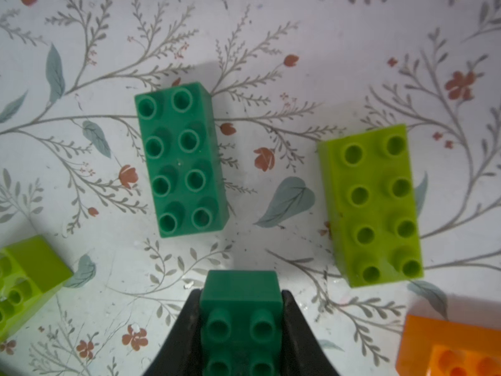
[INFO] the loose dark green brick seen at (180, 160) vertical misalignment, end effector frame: Up: 5.3 cm
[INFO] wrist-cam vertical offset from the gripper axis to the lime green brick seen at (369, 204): Up: 4.0 cm
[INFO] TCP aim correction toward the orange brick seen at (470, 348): Right: 10.3 cm, down: 1.7 cm
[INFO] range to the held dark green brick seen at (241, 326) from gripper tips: 1.6 cm
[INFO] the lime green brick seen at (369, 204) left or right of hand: Right
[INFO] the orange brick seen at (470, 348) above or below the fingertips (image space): Below
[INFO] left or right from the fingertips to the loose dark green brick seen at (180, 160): Left
